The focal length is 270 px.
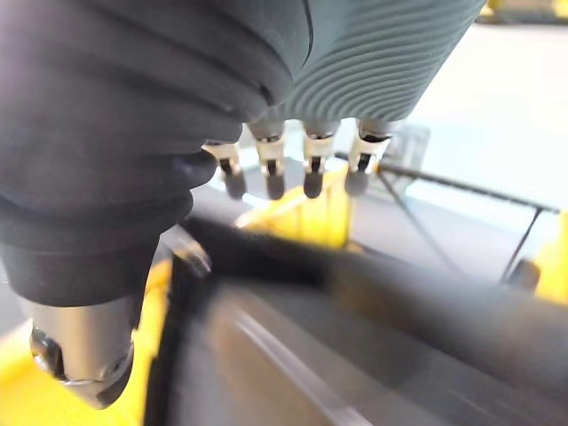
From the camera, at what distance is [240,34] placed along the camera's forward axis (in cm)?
4.8

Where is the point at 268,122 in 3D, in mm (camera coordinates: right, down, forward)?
(-4, -43, 114)

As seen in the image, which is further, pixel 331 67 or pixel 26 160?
pixel 331 67

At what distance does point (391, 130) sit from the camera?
0.113 meters

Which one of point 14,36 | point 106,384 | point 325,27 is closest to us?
point 14,36

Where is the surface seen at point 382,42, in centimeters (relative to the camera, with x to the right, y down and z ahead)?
(2.5, -4.4, 6.5)

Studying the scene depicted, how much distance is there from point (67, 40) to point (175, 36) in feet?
0.050

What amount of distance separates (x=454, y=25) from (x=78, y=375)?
0.139m

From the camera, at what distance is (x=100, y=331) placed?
0.241 ft

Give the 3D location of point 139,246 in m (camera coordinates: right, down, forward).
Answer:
(-0.035, 0.006, 0.068)

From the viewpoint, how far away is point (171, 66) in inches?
1.79

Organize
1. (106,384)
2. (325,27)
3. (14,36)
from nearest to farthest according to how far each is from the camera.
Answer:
(14,36) < (325,27) < (106,384)

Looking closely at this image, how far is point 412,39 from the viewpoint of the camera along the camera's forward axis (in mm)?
66

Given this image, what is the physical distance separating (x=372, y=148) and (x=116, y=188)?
125 mm

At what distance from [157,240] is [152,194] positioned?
17mm

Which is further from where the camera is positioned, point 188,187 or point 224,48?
point 188,187

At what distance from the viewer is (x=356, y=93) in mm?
84

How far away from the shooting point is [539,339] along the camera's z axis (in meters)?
0.162

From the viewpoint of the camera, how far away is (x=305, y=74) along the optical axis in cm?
8.0

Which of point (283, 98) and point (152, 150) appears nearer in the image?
point (152, 150)

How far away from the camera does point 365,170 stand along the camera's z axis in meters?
0.165

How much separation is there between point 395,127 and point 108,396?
0.142m
